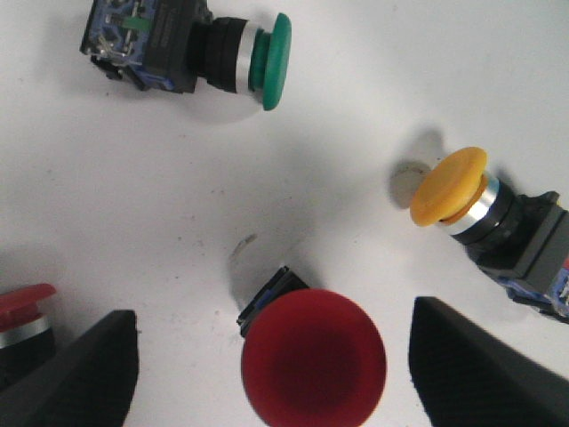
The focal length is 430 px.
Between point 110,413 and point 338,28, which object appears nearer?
point 110,413

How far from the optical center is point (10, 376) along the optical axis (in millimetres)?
158

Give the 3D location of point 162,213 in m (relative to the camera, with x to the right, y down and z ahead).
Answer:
(-0.054, 0.009, 0.193)

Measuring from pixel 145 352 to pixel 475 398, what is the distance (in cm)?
14.6

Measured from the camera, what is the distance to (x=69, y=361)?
0.259 ft

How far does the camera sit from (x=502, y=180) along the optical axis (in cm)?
20.1

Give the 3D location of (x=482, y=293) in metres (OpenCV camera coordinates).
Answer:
(0.087, 0.044, 0.195)

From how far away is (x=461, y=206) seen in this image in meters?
0.17

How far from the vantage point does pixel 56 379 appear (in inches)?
2.86

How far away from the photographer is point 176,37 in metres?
0.17

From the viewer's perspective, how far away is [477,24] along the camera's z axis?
20.8 centimetres

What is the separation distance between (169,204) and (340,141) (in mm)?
82

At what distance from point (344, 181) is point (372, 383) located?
0.330 feet

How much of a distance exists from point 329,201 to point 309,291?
3.21 inches

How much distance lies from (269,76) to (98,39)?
68mm

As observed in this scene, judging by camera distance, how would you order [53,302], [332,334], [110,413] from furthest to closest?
[53,302] > [332,334] > [110,413]

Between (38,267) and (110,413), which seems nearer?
(110,413)

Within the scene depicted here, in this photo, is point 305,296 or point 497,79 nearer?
point 305,296

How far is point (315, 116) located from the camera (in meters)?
0.20

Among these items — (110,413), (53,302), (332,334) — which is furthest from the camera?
(53,302)

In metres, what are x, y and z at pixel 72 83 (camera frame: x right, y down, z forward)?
(-0.096, -0.050, 0.198)

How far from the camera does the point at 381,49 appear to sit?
0.673 ft
